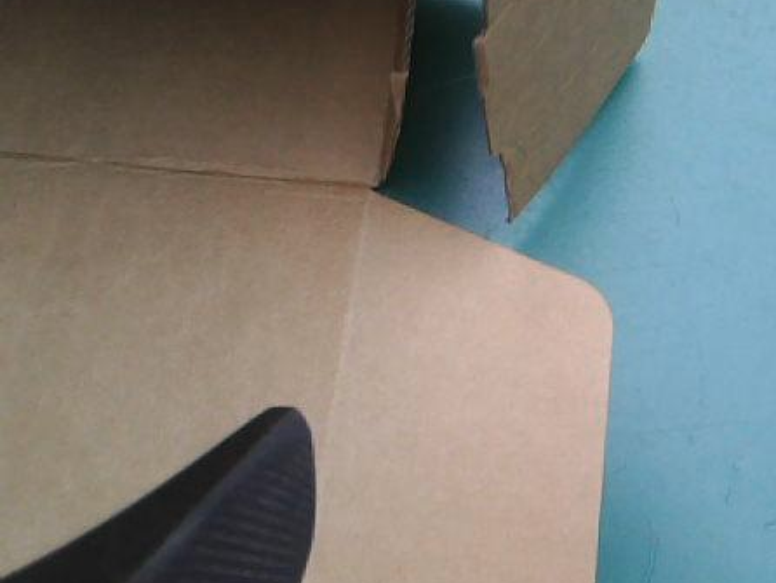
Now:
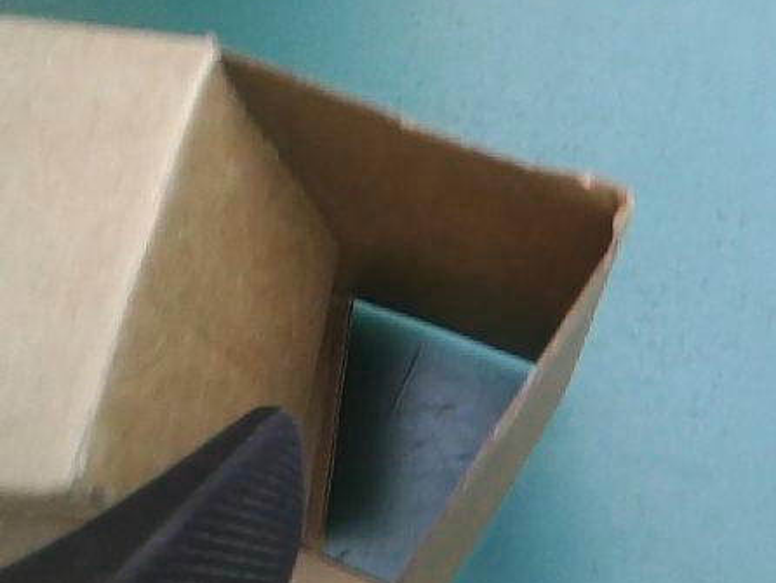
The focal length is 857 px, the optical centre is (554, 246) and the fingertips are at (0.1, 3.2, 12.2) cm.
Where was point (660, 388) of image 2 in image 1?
[744, 55]
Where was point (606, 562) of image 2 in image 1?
[690, 212]
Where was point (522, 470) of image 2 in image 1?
[601, 130]
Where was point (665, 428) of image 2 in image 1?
[749, 93]
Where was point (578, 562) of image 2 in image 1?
[661, 213]
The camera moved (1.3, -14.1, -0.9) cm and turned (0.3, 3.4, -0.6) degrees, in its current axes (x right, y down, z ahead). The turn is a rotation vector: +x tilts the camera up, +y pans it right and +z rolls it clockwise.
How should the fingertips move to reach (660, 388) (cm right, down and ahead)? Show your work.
Same point in image 1: (744, 55)
Lens distortion: small
With the camera's turn undone = (744, 55) rotated by (-0.3, -3.4, 0.6) degrees = (693, 64)
Disparity in y = 64 - 388 = -324 px
Pixels from centre = 64 - 246 = -182 px
Depth = (focal length * move down - pixels from centre * move ahead) / disparity = (857 * (-14.1) - (-182) * (-0.9)) / (-324) = (-12083.7 - 163.8) / (-324) = -12247.5 / (-324) = 37.8 cm
Right of the camera = (x - centre x) * depth / focal length = (660 - 554) * 37.8 / 857 = 4.7 cm
Down from the camera = (y - centre y) * depth / focal length = (388 - 246) * 37.8 / 857 = 6.3 cm
From the fingertips = (right, down, depth) - fingertips = (4.7, 6.3, 37.8) - (0.1, 3.2, 12.2) = (4.6, 3.1, 25.6) cm
If I closed now, would that point be between the fingertips? no
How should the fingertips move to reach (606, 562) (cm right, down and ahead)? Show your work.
Same point in image 1: (690, 212)
Lens distortion: small
With the camera's turn undone = (690, 212) rotated by (-0.3, -3.4, 0.6) degrees = (639, 218)
Disparity in y = 218 - 562 = -344 px
Pixels from centre = 218 - 246 = -28 px
Depth = (focal length * move down - pixels from centre * move ahead) / disparity = (857 * (-14.1) - (-28) * (-0.9)) / (-344) = (-12083.7 - 25.2) / (-344) = -12108.9 / (-344) = 35.2 cm
Right of the camera = (x - centre x) * depth / focal length = (606 - 554) * 35.2 / 857 = 2.1 cm
Down from the camera = (y - centre y) * depth / focal length = (562 - 246) * 35.2 / 857 = 13.0 cm
From the fingertips = (right, down, depth) - fingertips = (2.1, 13.0, 35.2) - (0.1, 3.2, 12.2) = (2.0, 9.8, 23.0) cm
If I closed now, would that point be between the fingertips? no
